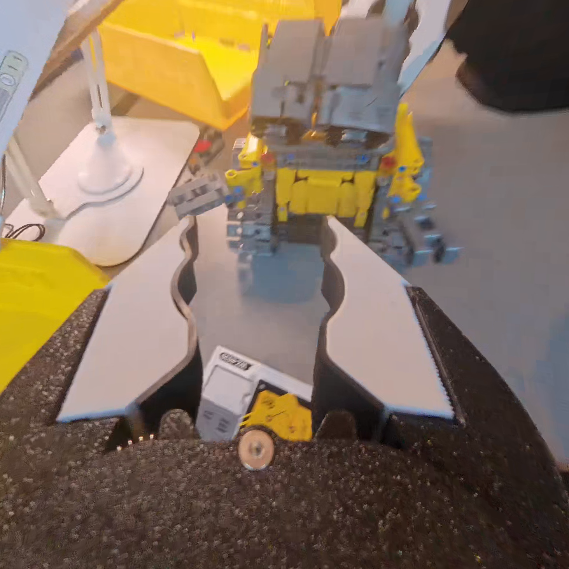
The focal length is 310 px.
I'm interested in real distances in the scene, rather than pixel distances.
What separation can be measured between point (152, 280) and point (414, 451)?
0.077 metres

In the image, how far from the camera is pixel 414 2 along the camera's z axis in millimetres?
228

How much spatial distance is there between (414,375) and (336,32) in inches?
6.52

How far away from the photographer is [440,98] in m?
0.392

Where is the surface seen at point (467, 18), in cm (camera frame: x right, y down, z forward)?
(19.7, -29.1, 32.1)

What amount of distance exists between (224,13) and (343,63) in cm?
46.0

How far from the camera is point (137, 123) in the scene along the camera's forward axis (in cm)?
39.0

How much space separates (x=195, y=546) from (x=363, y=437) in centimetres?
4.1

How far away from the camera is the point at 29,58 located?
0.145 metres

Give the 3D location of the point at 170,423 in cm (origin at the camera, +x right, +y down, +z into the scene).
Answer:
(-2.2, 2.5, 6.1)

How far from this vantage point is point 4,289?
0.786 feet

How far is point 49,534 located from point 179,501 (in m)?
0.017

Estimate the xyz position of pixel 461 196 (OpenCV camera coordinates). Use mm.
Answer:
(175, -92, 317)

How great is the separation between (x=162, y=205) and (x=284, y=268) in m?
0.154

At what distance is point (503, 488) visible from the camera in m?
0.058

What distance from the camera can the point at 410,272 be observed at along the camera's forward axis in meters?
0.280

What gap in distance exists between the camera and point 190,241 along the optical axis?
114 mm

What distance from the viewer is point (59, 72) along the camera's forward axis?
0.491m
